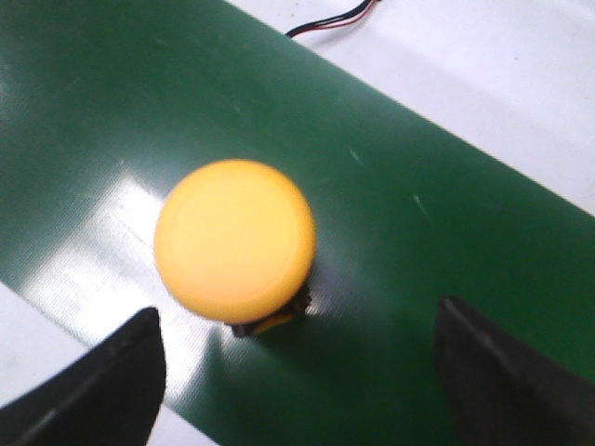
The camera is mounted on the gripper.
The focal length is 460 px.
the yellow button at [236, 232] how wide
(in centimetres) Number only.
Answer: 3.9
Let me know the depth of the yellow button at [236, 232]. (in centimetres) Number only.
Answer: 10.8
